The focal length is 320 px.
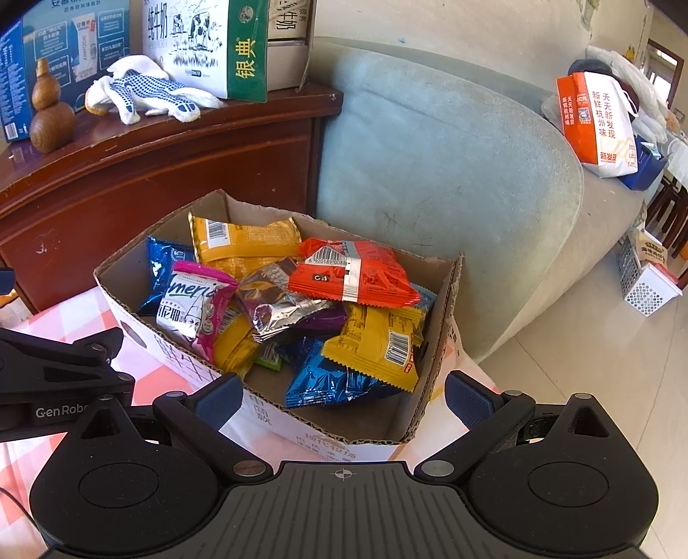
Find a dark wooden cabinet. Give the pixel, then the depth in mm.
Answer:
(172,163), 286 mm

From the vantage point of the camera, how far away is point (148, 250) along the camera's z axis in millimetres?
271

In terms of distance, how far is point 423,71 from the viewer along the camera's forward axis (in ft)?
0.803

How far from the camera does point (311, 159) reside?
15.77 inches

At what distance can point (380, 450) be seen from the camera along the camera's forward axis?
16.5 centimetres

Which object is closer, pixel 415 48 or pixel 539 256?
pixel 539 256

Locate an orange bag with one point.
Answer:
[597,124]

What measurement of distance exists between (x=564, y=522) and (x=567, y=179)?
231mm

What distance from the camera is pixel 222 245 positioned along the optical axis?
0.258 m

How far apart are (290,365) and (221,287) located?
0.280 ft

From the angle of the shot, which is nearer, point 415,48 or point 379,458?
point 379,458

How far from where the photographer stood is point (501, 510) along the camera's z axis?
41 mm

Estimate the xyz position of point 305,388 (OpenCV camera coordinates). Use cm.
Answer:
(-2.4, 5.7, 19.4)

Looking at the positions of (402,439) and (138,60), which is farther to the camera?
(138,60)

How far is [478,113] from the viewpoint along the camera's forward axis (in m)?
0.211

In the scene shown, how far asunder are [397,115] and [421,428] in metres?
0.292

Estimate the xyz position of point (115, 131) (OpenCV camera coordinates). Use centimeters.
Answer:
(-22.2, -16.2, 22.1)

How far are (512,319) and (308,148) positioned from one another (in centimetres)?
31.4

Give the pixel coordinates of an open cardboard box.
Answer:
(129,275)

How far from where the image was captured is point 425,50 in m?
0.706

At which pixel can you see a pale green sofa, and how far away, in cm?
[438,172], 26.5 cm
